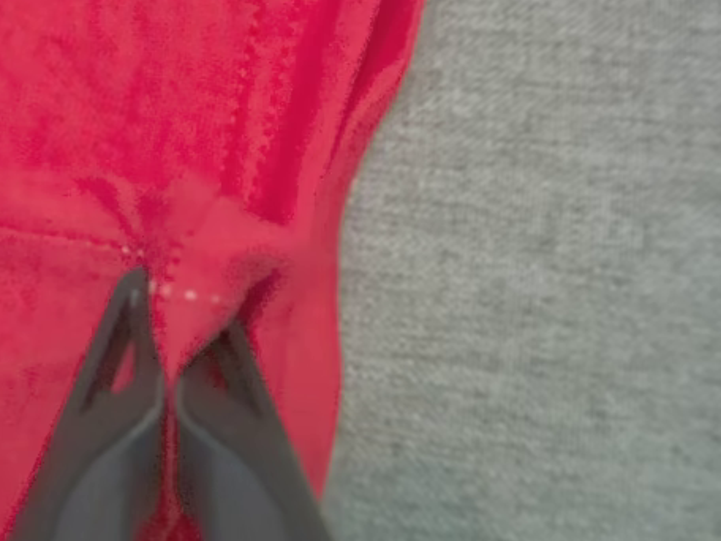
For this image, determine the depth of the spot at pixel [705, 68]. Around 11.0cm.
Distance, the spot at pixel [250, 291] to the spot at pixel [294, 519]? Around 3.2cm.
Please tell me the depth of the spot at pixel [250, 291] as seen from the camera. Around 9.4cm.
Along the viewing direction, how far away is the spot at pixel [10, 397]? Around 9.8cm.
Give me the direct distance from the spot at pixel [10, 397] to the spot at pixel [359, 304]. Around 4.8cm.
